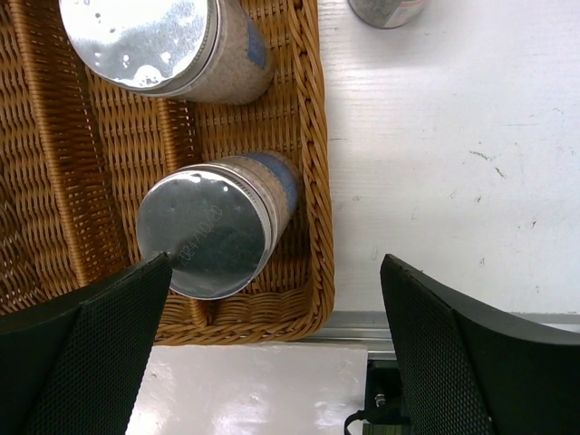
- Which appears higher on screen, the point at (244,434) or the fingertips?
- The fingertips are higher in the picture.
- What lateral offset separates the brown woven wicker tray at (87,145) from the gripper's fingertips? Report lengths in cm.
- About 15.5 centimetres left.
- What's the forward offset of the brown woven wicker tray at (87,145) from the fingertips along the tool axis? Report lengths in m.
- Something like 0.141 metres.
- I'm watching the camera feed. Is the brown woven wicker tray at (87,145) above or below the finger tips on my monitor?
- The brown woven wicker tray at (87,145) appears above the finger tips in the photo.
